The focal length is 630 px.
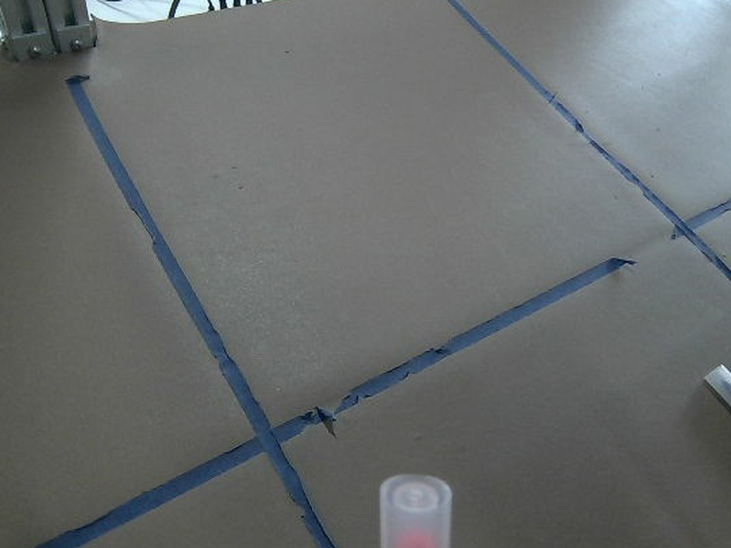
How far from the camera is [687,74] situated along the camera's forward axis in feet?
2.24

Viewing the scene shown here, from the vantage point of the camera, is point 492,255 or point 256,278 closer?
point 256,278

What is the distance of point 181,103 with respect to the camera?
52.0 centimetres

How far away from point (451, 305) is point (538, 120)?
24.1cm

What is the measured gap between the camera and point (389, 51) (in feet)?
2.01

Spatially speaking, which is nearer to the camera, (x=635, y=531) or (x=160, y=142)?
(x=635, y=531)

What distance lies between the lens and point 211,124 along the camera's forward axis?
51.1cm

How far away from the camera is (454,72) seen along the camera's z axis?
0.61 m

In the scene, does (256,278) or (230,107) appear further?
(230,107)

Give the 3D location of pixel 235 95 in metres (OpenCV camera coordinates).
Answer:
(-0.110, -0.152, 0.537)

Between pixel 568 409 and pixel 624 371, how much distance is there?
0.190 feet

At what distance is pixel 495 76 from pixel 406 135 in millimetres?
140

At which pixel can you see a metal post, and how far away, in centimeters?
(41,6), 48.3 centimeters

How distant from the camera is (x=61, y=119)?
48.6cm

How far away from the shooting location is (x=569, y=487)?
38.1 cm

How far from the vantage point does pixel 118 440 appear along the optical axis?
352 mm

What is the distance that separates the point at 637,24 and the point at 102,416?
0.70 metres

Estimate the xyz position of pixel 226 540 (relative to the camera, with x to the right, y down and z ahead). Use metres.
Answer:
(-0.074, 0.141, 0.331)
